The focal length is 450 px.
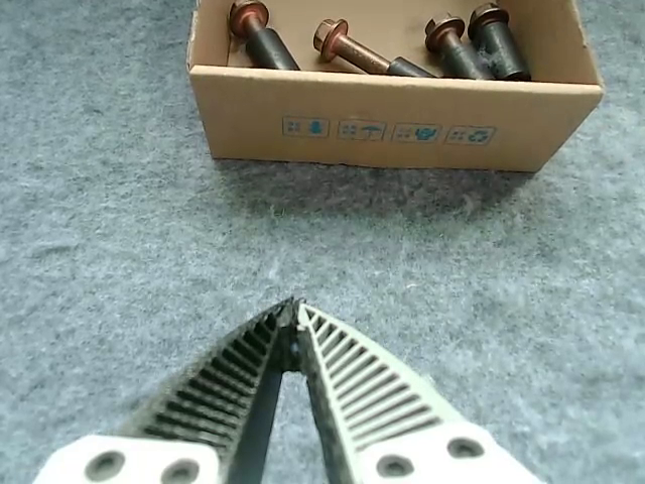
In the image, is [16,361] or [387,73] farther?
[387,73]

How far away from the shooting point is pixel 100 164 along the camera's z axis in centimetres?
20.0

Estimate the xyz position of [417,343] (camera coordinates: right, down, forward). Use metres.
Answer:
(0.036, 0.038, 0.173)

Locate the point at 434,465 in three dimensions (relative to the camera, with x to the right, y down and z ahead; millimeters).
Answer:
(18, 35, 72)

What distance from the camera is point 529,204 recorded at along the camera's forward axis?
202mm

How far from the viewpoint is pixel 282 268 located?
0.600ft

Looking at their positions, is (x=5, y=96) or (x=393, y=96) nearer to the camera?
(x=393, y=96)

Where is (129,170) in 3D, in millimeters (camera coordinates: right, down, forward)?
(-84, -31, 199)

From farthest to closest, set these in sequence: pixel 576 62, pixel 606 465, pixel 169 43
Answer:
pixel 169 43
pixel 576 62
pixel 606 465

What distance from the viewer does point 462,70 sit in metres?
0.213

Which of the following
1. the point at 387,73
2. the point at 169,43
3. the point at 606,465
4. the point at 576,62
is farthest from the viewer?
the point at 169,43

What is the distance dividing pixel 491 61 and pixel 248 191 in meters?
0.134

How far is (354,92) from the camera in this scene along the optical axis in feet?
0.539

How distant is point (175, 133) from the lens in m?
0.209

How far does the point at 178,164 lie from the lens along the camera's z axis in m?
0.202

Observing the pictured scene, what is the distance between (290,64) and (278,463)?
0.540ft

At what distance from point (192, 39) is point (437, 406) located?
145 mm

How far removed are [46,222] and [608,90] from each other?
0.898 feet

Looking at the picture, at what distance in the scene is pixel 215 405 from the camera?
0.291 feet

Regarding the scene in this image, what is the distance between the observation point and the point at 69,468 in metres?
0.068

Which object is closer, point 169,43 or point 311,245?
point 311,245

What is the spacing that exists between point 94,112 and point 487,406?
209mm

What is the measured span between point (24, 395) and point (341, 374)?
4.91 inches
